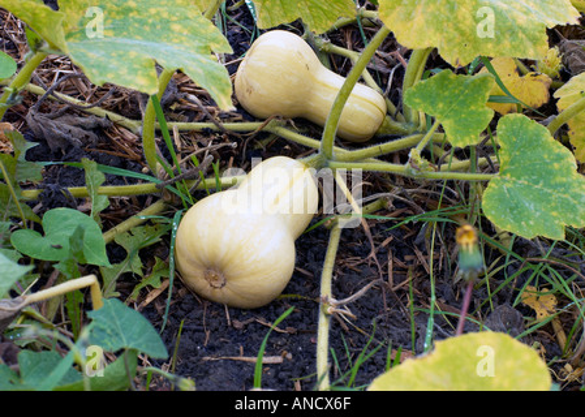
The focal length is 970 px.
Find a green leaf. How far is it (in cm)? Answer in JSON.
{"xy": [470, 366], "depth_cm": 89.7}
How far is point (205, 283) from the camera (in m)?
1.15
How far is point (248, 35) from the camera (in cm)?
150.6
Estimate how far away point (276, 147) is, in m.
1.38
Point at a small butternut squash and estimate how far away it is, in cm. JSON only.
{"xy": [302, 87], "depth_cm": 135.0}
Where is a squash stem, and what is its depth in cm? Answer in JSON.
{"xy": [411, 172], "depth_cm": 117.4}
